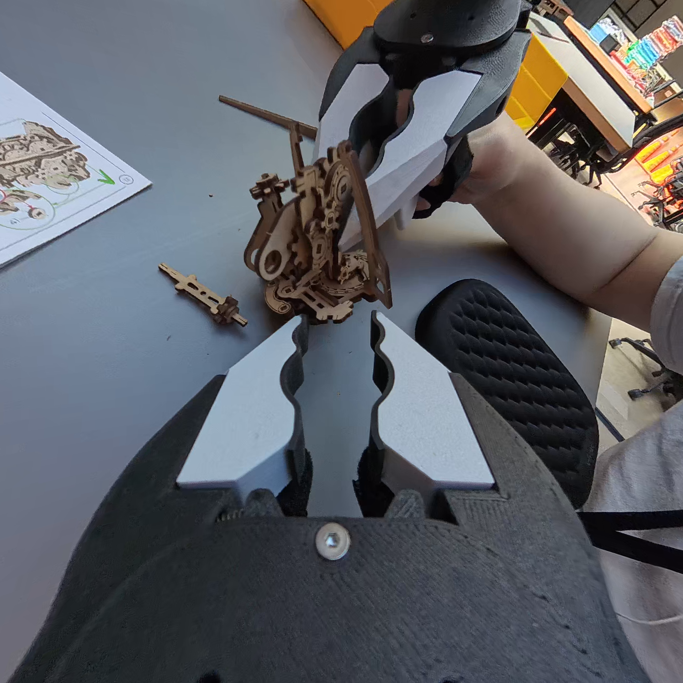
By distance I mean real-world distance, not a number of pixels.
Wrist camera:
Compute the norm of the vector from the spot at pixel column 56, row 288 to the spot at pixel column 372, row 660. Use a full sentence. The distance separating the spot at pixel column 56, row 288 and the spot at pixel column 372, row 660 is roughly 0.171 meters.
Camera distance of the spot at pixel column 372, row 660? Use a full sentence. The distance between the lens and the spot at pixel column 372, row 660 is 0.038 meters.
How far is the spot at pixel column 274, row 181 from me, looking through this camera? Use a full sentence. Relative to the camera, the spot at pixel column 274, row 181 sits at a depth of 0.128 meters.
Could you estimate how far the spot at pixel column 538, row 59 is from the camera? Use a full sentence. The z-distance from the camera to the spot at pixel column 538, row 59 is 0.374 meters.
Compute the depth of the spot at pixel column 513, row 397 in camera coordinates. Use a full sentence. From the viewpoint of this photo, the spot at pixel column 513, row 397 is 0.212 meters away.
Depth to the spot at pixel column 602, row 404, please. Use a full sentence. The range from the camera to the spot at pixel column 602, row 404 is 1.734 meters.
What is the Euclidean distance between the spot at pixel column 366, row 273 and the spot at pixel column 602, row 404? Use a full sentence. The straight-line distance between the spot at pixel column 366, row 273 and the spot at pixel column 602, row 404 is 2.270 meters.
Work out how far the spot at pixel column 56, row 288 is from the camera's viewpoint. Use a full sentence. Seen from the camera, the spot at pixel column 56, row 288 lies at a depth of 0.127 meters.
